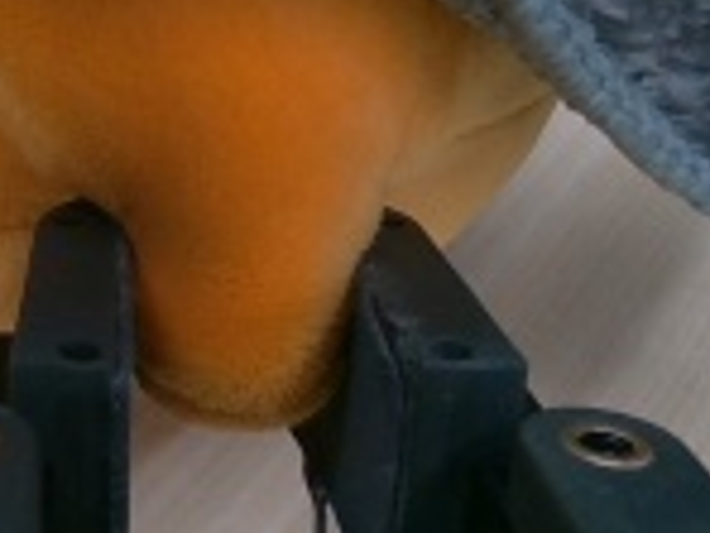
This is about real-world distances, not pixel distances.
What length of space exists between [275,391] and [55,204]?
0.087 feet

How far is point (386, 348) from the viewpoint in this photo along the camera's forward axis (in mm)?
83

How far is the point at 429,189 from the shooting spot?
120 millimetres

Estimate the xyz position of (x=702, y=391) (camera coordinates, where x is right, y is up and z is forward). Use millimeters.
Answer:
(57, -21, 194)

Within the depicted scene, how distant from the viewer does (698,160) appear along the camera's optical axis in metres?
0.109

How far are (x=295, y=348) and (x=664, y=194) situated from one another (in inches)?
5.69

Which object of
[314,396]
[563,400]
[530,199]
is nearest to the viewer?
[314,396]

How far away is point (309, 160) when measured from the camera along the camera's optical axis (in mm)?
88

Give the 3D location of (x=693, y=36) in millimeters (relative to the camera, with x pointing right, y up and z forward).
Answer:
(31, 22, 106)

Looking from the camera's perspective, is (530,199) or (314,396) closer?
(314,396)

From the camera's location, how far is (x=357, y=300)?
0.297 ft

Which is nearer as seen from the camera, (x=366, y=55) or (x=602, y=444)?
(x=602, y=444)

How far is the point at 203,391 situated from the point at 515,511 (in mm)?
31

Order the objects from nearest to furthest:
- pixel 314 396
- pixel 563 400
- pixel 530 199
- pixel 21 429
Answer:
1. pixel 21 429
2. pixel 314 396
3. pixel 563 400
4. pixel 530 199

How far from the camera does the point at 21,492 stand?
0.206 ft

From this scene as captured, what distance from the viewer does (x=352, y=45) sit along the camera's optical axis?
9.9 cm

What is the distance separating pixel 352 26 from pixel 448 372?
0.037 metres

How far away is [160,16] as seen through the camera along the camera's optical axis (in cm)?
9.3

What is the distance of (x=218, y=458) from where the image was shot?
0.161m

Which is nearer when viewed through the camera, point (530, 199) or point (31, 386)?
point (31, 386)

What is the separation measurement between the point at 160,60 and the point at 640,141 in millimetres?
45

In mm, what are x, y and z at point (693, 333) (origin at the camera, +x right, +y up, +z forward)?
(58, -12, 201)
